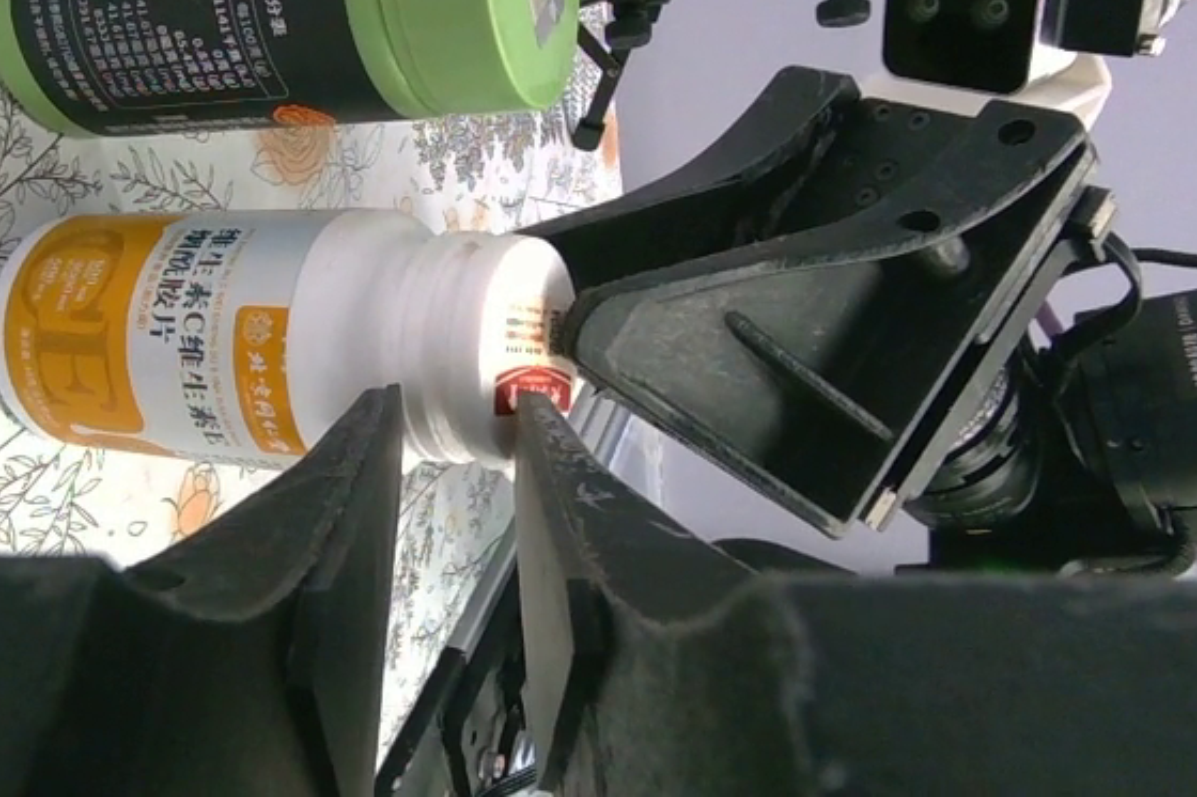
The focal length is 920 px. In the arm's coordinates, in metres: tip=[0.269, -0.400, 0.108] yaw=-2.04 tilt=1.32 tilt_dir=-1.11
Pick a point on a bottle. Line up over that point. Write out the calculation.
Bottle: pixel (193, 332)
Where the gripper would land: (452, 409)
Offset right in the picture: about -0.008 m
Offset up in the picture: about 0.012 m
Picture right, in the arm's axes = (cos(yaw), sin(yaw)) = (cos(-2.04), sin(-2.04)) = (-0.452, -0.892)
Picture up, in the arm's axes = (-sin(yaw), cos(yaw)) = (0.892, -0.452)
Move = offset right * picture right + offset up * picture up = -0.008 * (-0.452, -0.892) + 0.012 * (0.892, -0.452) = (0.014, 0.002) m
Goal = tip + move = (0.269, -0.400) + (0.014, 0.002) = (0.283, -0.398) m
Distance to move = sqrt(0.014^2 + 0.002^2) = 0.014 m
Lined up before the move (within 0.02 m)? 0.014 < 0.02, so yes
